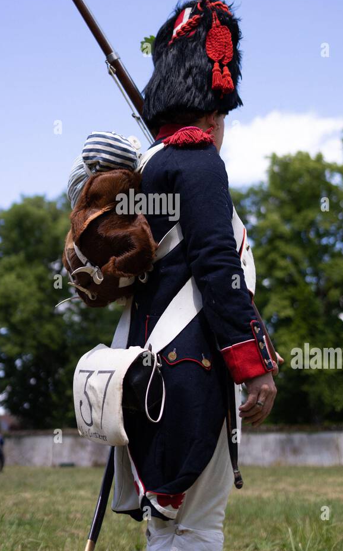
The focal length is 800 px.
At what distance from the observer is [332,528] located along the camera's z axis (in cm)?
587

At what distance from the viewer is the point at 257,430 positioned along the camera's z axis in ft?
112

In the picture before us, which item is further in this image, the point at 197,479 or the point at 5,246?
the point at 5,246

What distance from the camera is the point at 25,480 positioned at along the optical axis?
61.2ft

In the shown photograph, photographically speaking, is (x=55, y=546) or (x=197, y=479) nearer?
(x=197, y=479)

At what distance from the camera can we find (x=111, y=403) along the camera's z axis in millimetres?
2568

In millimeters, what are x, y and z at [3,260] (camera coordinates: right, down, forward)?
(-8890, -766, 42212)

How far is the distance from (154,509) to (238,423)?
1.25 feet

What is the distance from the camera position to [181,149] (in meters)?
2.81

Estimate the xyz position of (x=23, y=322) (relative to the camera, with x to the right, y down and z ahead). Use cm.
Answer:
(-753, 239, 4079)

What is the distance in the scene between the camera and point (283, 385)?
3711 cm

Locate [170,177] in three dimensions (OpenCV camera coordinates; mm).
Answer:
(-5, -338, 2747)

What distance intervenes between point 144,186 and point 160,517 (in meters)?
1.10

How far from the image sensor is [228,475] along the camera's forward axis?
268 centimetres

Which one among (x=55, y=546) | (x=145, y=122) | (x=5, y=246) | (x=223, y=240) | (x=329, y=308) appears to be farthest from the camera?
(x=5, y=246)

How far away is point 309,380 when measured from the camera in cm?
3561

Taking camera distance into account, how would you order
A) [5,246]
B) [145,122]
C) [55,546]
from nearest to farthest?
1. [145,122]
2. [55,546]
3. [5,246]

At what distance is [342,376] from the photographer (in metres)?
35.1

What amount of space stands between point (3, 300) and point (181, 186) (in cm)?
3885

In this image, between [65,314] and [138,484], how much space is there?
130 ft

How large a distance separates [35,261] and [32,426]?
874 cm

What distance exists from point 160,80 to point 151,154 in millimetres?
355

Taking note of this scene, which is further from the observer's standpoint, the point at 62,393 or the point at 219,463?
the point at 62,393
